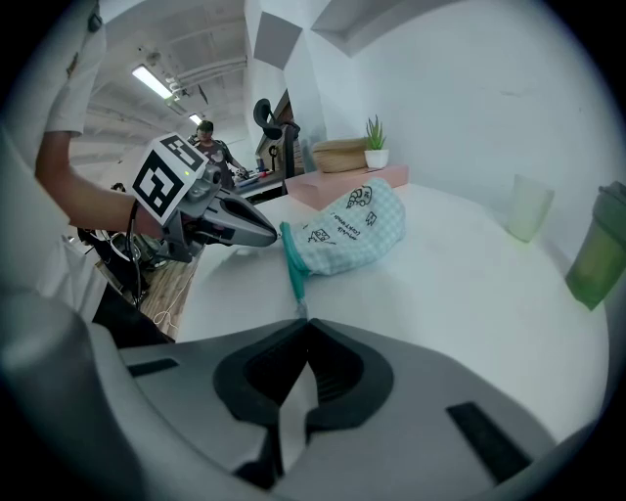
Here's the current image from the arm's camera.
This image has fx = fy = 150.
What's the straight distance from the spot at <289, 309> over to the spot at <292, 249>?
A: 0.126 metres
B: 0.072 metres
B
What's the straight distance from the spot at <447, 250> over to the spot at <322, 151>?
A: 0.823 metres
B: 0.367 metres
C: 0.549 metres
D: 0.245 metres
B
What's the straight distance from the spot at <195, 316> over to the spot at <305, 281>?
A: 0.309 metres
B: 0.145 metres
B
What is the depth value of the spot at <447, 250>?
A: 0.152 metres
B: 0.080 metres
A
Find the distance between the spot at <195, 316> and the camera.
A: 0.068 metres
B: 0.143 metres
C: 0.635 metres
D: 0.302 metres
B
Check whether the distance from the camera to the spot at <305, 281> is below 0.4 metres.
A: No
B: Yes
B
